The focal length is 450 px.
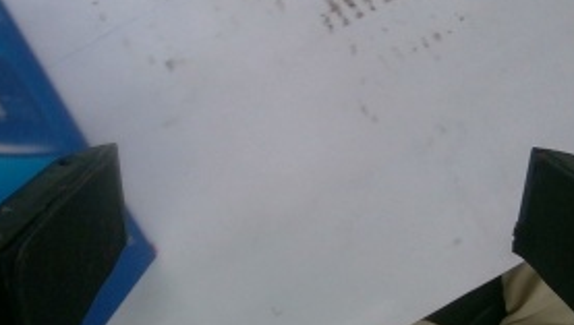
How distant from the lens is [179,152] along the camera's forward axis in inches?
12.79

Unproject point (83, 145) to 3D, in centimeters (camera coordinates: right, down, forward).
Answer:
(-14.2, -1.2, 30.9)

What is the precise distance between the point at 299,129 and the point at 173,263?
0.446ft

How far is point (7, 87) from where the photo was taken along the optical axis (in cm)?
24.4

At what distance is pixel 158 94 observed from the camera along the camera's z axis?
319 mm

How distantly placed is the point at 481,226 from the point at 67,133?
1.009 ft

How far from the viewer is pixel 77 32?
1.015ft

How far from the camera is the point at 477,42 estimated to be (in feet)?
1.094

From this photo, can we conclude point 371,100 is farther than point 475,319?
No

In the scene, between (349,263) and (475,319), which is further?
(475,319)

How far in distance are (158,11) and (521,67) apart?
0.271 meters

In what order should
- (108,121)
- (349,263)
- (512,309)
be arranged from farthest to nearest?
(512,309) > (349,263) > (108,121)

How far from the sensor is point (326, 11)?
32.2 cm

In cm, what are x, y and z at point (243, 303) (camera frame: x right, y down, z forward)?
(-3.3, 10.5, 34.2)

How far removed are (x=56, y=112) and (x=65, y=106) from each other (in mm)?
20

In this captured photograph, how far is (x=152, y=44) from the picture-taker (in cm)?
31.5

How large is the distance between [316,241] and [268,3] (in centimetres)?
17.8

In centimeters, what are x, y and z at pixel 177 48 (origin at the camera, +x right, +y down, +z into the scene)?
(-7.9, -8.2, 31.6)

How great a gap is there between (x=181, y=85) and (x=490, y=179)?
24.1cm

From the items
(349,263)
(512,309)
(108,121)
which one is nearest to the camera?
(108,121)

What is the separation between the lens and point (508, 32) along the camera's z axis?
33.4 cm

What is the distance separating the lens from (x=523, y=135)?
0.344 m

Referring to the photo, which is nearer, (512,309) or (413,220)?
(413,220)
